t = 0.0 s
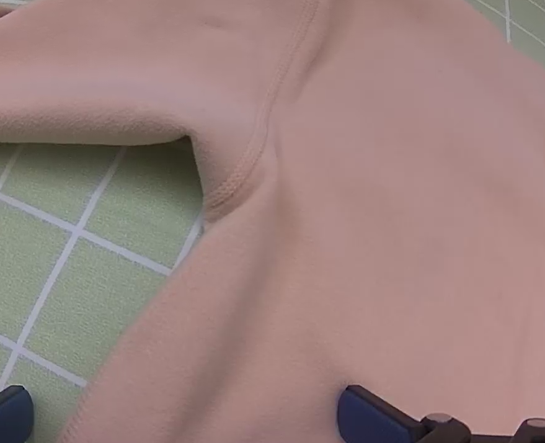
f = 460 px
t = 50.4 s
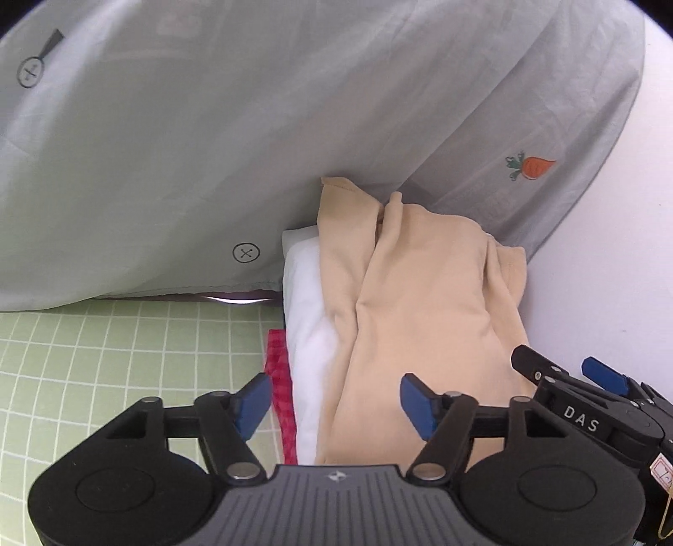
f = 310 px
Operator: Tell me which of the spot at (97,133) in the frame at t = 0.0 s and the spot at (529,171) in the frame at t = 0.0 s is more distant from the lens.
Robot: The spot at (529,171) in the frame at t = 0.0 s
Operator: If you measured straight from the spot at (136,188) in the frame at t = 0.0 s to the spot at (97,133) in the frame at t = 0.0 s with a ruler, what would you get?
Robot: 0.026m
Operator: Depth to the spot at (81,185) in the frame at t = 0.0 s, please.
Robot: 0.163m
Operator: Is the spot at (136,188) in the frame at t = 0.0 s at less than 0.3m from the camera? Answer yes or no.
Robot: Yes
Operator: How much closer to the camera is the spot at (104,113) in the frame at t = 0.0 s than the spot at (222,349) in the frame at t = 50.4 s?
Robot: 0.156m
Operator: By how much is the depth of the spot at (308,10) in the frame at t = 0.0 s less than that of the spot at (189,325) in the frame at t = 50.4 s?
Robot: 0.097m
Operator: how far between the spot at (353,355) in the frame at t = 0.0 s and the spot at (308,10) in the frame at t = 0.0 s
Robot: 0.163m
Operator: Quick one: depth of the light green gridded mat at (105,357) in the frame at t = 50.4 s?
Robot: 0.247m
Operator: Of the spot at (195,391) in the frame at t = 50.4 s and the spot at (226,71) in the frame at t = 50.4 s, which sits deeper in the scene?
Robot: The spot at (195,391) in the frame at t = 50.4 s
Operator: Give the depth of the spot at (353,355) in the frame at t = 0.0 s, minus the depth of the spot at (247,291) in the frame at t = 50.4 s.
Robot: -0.218m
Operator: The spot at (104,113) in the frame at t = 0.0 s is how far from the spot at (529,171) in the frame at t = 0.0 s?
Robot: 0.190m
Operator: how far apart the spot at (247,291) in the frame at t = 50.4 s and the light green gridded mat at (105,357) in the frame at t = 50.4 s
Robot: 0.189m
